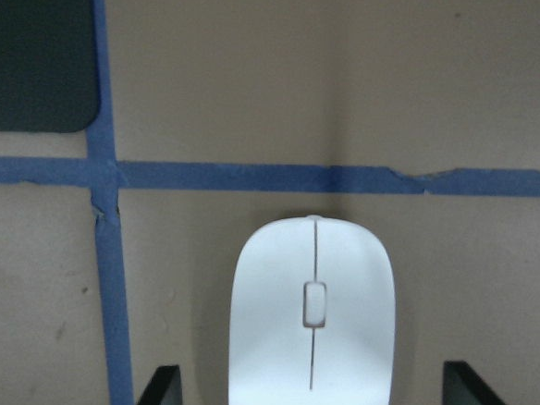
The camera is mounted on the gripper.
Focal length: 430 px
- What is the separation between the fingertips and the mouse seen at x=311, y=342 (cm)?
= 1.8
